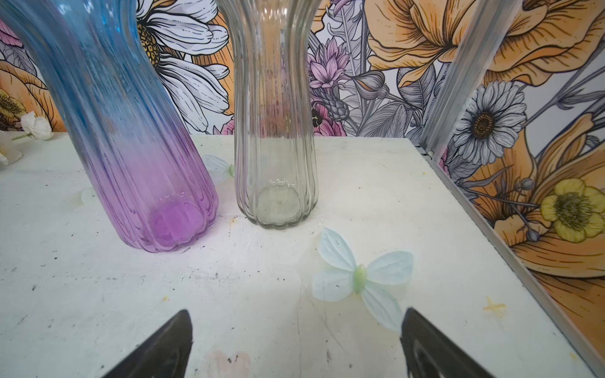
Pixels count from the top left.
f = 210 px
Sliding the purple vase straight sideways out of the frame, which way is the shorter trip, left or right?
left
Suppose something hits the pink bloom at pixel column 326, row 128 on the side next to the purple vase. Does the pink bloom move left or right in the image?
right
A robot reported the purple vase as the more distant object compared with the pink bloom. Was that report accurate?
no
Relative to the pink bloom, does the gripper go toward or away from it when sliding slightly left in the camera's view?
away from
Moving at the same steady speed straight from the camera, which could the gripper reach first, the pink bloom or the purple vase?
the purple vase
